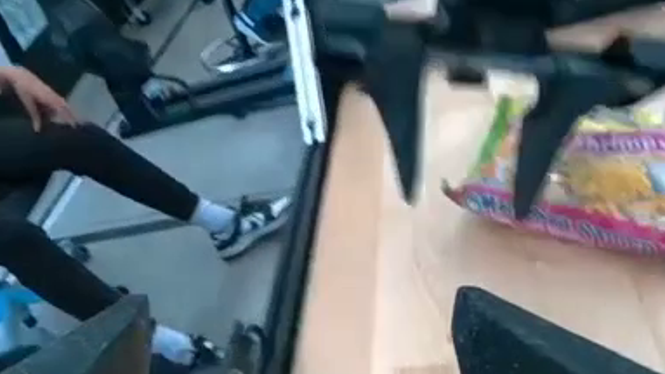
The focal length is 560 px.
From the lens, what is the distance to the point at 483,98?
0.519 m

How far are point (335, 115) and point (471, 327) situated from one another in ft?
1.611

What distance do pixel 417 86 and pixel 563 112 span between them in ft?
0.239

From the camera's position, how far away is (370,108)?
568 mm

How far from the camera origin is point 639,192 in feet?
1.086

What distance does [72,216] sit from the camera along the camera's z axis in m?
2.229

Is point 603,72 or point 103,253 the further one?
point 103,253

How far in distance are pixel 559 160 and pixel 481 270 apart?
78 millimetres

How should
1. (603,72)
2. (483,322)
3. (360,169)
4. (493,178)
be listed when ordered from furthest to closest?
(360,169), (493,178), (603,72), (483,322)

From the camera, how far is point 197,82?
70.2 cm

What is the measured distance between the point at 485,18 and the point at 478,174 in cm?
10.6

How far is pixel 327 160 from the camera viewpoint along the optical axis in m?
0.523

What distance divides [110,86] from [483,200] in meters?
0.481

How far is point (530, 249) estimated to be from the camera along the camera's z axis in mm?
367

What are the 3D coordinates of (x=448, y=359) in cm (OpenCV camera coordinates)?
(6.3, 9.6, 31.9)

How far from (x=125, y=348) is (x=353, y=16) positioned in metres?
0.260

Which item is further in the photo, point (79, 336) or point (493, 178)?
point (493, 178)

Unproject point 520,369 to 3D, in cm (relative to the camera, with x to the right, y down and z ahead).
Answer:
(2.8, 2.7, 8.7)

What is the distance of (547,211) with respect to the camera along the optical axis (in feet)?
1.143

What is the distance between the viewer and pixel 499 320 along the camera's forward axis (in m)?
0.093

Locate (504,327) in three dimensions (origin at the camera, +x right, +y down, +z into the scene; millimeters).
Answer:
(26, 22, 91)

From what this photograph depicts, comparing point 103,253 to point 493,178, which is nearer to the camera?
point 493,178

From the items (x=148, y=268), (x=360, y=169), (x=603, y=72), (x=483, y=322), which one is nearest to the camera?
(x=483, y=322)
